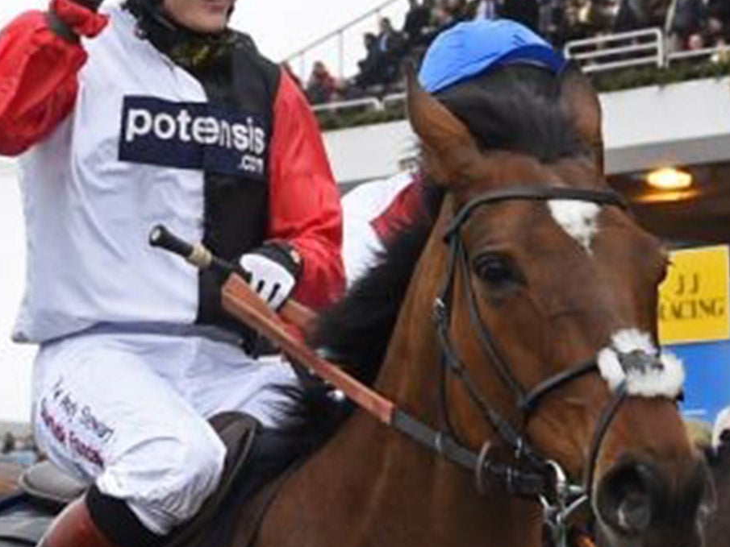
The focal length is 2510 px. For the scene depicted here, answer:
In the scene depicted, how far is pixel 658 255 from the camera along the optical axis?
12.1 ft

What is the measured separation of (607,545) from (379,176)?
21088 mm

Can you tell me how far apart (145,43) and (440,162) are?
101cm

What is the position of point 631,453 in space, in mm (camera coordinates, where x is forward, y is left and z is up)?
(3374, -360, -243)

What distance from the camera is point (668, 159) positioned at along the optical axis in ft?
75.7

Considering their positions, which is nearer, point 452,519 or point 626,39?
point 452,519

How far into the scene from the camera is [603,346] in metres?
3.54

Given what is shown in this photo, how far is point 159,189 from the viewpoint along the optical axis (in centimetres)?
465

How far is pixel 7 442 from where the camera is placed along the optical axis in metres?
19.3

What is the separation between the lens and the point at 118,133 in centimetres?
460

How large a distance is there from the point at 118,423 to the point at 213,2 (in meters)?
0.87

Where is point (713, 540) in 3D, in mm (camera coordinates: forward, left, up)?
(4779, -665, -511)

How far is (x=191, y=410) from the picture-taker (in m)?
4.42

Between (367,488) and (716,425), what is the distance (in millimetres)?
3693

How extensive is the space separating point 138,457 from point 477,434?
69 centimetres

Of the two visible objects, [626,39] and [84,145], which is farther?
[626,39]

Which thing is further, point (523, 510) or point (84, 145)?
point (84, 145)

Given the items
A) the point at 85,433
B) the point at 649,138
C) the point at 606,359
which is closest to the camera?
the point at 606,359

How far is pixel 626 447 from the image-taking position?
339 centimetres

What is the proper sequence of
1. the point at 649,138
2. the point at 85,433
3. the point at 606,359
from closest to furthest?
the point at 606,359 → the point at 85,433 → the point at 649,138

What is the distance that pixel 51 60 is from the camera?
4383mm

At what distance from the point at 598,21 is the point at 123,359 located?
20.5 metres

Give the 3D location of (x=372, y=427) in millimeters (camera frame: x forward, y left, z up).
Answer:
(4080, -12, -250)
